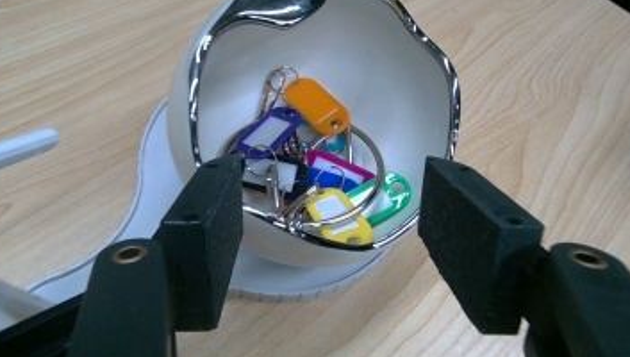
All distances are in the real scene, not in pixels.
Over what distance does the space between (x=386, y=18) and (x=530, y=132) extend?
16.8cm

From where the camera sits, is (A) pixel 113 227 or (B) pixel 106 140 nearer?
(A) pixel 113 227

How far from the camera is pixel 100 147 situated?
235 millimetres

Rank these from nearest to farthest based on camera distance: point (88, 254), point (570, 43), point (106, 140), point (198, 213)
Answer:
point (198, 213)
point (88, 254)
point (106, 140)
point (570, 43)

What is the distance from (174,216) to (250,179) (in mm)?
124

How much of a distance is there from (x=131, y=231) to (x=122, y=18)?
18.0 cm

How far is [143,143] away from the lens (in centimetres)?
22.7

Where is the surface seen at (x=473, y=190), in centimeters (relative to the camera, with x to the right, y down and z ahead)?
(3.4, 0.2, 8.5)

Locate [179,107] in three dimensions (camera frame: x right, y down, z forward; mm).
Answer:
(-51, -27, 143)

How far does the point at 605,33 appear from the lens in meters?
0.370

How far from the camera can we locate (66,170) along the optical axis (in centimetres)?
22.4

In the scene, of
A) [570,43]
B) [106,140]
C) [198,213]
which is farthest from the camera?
[570,43]

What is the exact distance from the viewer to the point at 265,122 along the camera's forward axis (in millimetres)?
220

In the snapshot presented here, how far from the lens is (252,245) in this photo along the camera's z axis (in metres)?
0.153

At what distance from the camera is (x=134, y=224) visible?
205mm

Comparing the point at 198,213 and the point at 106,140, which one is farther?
the point at 106,140

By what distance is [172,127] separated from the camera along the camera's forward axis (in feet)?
0.495

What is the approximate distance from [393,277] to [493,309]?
0.154 metres

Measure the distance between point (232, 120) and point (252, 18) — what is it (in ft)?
0.290

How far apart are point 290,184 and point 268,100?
6.4cm

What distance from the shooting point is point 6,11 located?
271mm

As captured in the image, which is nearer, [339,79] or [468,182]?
[468,182]

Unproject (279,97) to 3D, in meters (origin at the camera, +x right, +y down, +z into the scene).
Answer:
(-0.022, -0.049, 0.231)
